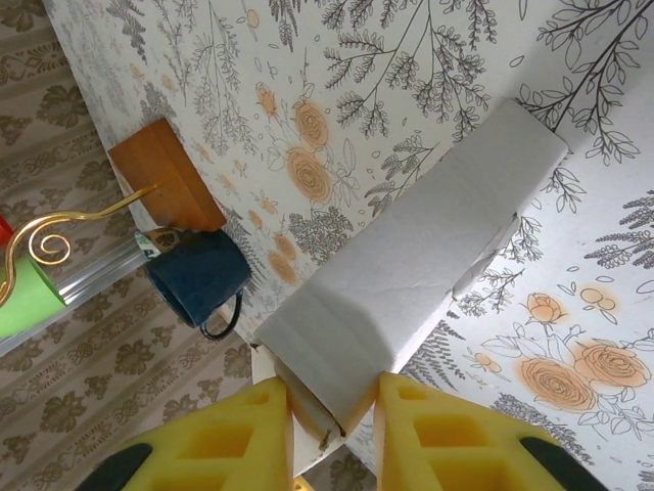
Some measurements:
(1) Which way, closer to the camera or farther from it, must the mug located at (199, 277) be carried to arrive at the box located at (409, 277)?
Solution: Closer
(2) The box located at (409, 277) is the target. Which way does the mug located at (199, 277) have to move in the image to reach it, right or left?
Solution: Right
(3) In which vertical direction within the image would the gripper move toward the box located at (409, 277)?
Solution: Up
